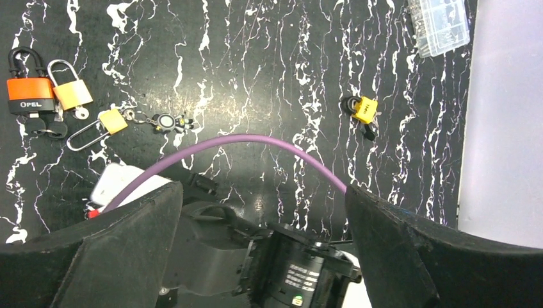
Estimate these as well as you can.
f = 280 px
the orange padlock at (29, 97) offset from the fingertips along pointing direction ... 18.8 centimetres
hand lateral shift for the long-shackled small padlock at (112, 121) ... Left by 21.3 centimetres
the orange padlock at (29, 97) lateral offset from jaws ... Left by 28.9 centimetres
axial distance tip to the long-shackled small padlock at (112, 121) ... 20.1 centimetres
